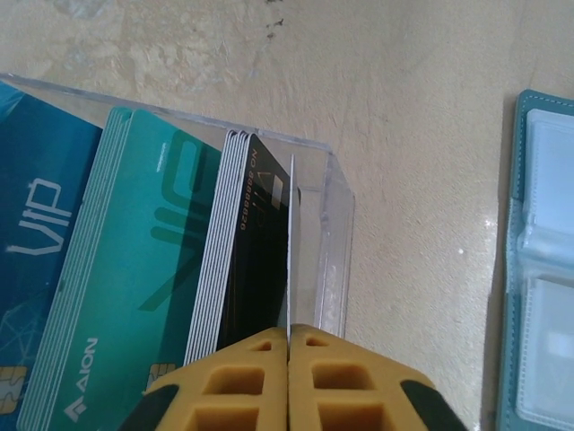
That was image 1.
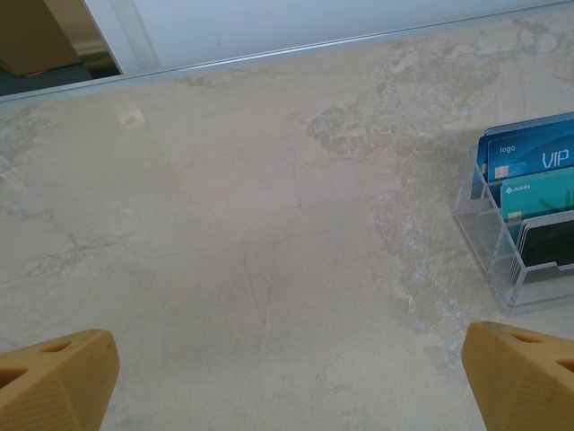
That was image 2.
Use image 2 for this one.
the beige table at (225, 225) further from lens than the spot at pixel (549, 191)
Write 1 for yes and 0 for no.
1
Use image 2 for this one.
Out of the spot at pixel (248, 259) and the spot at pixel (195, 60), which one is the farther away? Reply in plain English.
Of the spot at pixel (248, 259) and the spot at pixel (195, 60), the one sitting further away is the spot at pixel (195, 60).
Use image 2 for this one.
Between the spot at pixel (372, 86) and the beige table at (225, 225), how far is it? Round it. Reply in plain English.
The beige table at (225, 225) and the spot at pixel (372, 86) sit about 0.25 m from each other.
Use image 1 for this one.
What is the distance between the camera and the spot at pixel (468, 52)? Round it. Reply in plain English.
The camera's distance to the spot at pixel (468, 52) comes out to 0.18 m.
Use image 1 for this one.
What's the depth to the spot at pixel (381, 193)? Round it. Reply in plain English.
Along the camera's viewing axis, the spot at pixel (381, 193) is 0.16 m out.
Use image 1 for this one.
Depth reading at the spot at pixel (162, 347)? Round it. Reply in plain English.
From where the picture was taken, the spot at pixel (162, 347) is about 0.10 m away.
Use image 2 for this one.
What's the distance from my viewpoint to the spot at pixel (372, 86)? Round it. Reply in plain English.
The distance from the camera to the spot at pixel (372, 86) is 0.42 m.
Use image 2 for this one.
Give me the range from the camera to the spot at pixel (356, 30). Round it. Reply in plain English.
Looking through the camera, the spot at pixel (356, 30) is about 0.56 m away.
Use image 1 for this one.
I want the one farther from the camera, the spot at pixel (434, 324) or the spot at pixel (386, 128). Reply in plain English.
Of the pair the spot at pixel (434, 324) and the spot at pixel (386, 128), the one farther out is the spot at pixel (386, 128).
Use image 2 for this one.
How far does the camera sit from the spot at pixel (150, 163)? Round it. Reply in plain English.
In camera coordinates, the spot at pixel (150, 163) has a depth of 0.39 m.
